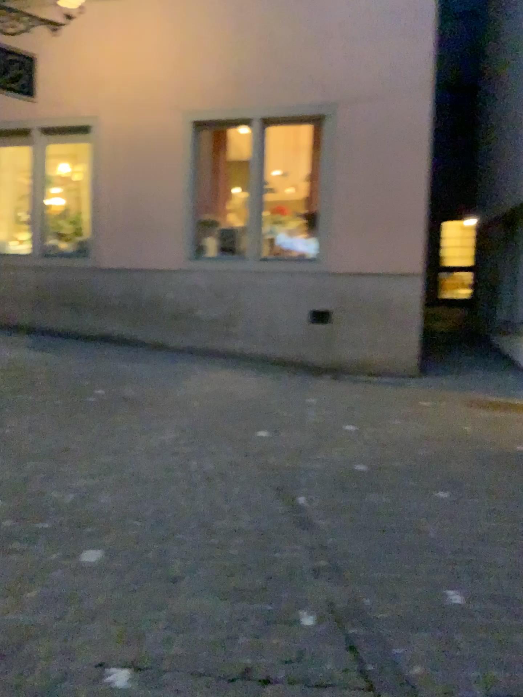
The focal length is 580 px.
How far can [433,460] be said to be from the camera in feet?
13.5

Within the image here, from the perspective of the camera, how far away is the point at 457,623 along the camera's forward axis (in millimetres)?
2225

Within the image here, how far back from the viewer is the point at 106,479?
339 centimetres

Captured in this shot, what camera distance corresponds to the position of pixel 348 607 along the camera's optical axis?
231 cm

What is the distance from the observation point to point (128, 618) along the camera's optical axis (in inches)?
84.0

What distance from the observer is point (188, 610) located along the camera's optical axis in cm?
220

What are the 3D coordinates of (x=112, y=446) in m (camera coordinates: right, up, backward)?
(-1.02, -0.72, -3.98)

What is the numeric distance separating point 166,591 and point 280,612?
0.46m

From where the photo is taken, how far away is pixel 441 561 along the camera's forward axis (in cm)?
270

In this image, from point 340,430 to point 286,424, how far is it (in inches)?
18.0

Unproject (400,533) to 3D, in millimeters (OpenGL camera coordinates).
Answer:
(714, -983, -2967)

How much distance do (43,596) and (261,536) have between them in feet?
3.46

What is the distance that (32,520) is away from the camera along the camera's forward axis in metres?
2.83

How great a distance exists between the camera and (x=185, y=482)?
347 centimetres

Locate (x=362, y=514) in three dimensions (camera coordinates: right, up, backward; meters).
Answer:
(0.56, -0.95, -3.18)

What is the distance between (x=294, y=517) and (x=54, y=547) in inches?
47.8
